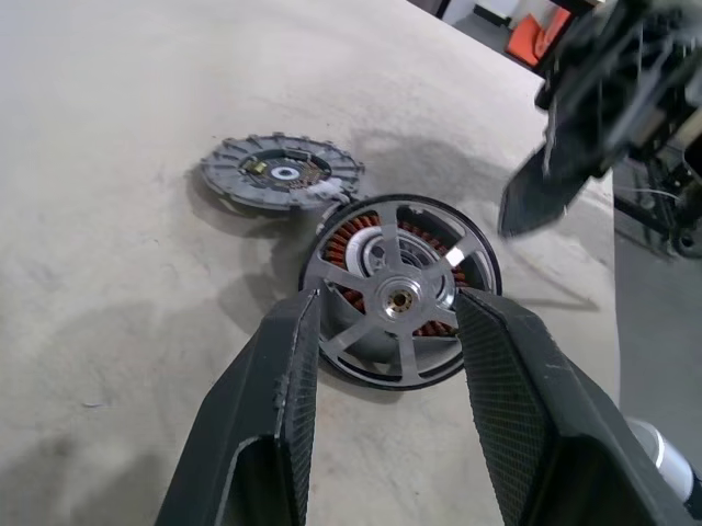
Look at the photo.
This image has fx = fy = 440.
Query: For the log: distance between point 389,340 and the rotor near 397,294 in millimeters? Number only.
Result: 20
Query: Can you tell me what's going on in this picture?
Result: Two dark gripper jaws reach toward a round, spoked metal part with copper-coloured coils on a pale, scuffed surface, with a grey disc lying behind it and another dark gripper at the upper right.
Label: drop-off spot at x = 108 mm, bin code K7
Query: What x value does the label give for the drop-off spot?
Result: The label gives x = 108 mm.
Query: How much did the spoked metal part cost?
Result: Can't tell from the photo.
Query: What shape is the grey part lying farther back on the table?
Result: It's a flat, round disc with a notched rim.
